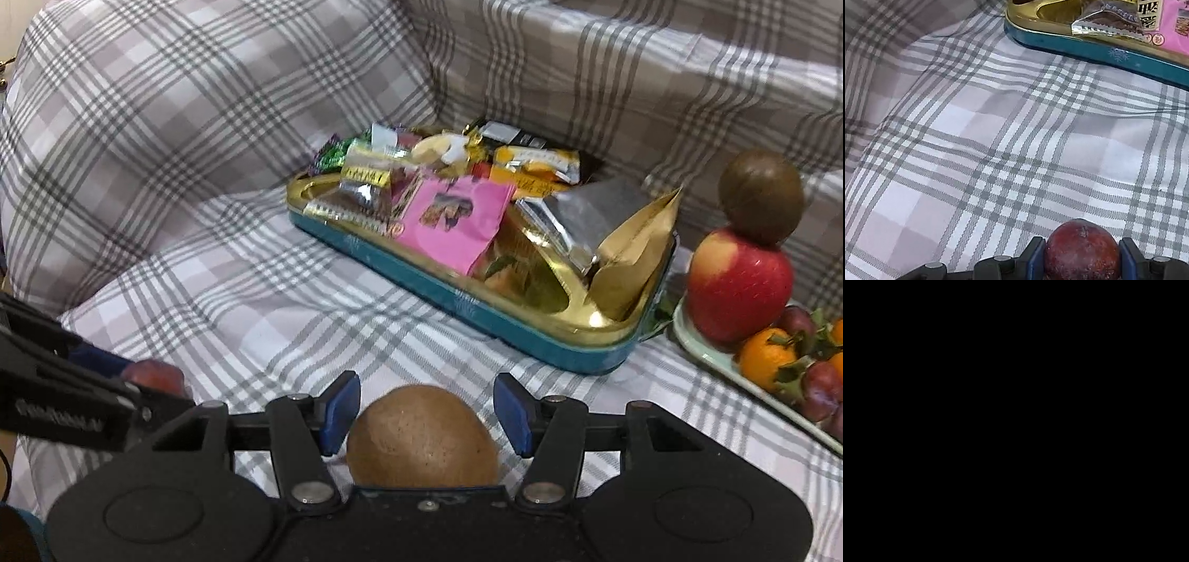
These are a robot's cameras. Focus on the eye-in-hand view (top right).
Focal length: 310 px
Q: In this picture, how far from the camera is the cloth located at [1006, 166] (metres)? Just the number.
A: 0.199
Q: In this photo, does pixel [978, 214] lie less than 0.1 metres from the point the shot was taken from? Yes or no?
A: No.
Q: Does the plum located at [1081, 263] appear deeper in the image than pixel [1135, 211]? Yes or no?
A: No.
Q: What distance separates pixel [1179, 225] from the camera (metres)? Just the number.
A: 0.163
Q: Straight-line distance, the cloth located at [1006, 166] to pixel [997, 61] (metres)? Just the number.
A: 0.109
